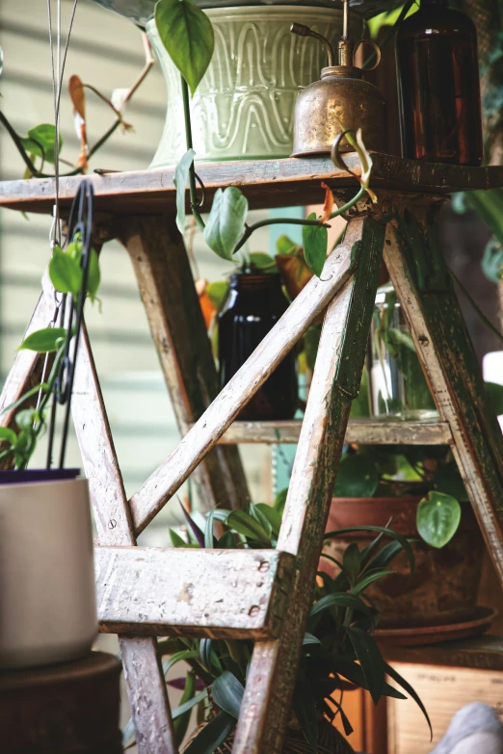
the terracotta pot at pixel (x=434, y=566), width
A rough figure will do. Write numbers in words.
twenty-four centimetres
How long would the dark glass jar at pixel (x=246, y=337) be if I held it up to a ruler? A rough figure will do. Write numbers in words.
twenty-one centimetres
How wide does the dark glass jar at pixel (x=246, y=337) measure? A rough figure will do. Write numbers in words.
eleven centimetres
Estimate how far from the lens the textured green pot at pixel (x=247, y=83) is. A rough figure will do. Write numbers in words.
one hundred seventy-one centimetres
